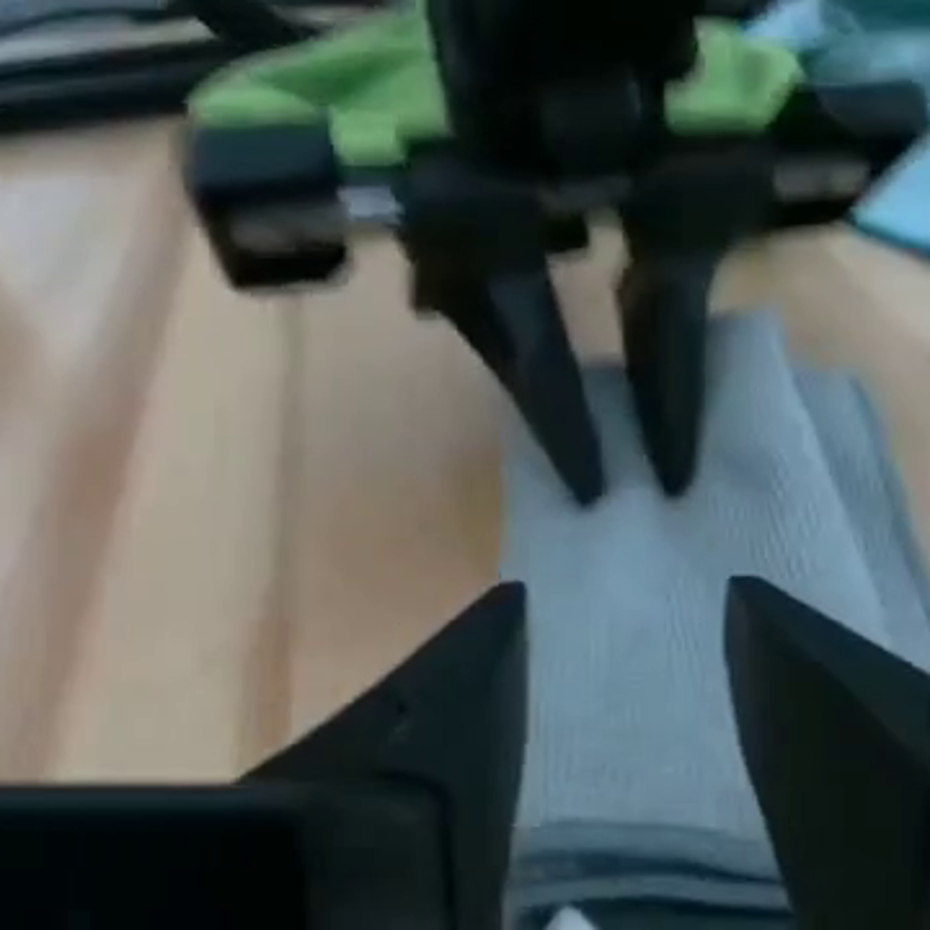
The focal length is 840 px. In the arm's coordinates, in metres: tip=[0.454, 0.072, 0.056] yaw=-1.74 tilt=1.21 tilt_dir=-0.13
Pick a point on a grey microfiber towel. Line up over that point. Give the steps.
Grey microfiber towel: pixel (639, 825)
Spot straight below the gripper: (633, 792)
Offset right in the picture ≈ 0.000 m
Offset up in the picture ≈ -0.006 m
Picture right, in the arm's axes = (cos(yaw), sin(yaw)) = (cos(-1.74), sin(-1.74)) = (-0.168, -0.986)
Picture up, in the arm's axes = (-sin(yaw), cos(yaw)) = (0.986, -0.168)
Move = offset right * picture right + offset up * picture up = 0.000 * (-0.168, -0.986) + (-0.006) * (0.986, -0.168) = (-0.006, 0.001) m
Target = tip + move = (0.454, 0.072) + (-0.006, 0.001) = (0.448, 0.073) m
Distance to move = sqrt((-0.006)^2 + 0.001^2) = 0.006 m
Already lined up (within 0.02 m)? 0.006 < 0.02, so yes
